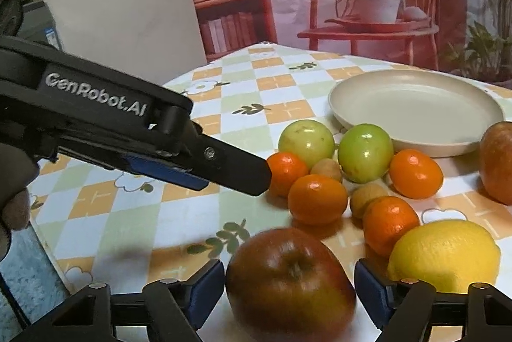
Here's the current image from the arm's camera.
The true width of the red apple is 5 cm.
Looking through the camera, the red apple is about 12 cm away.
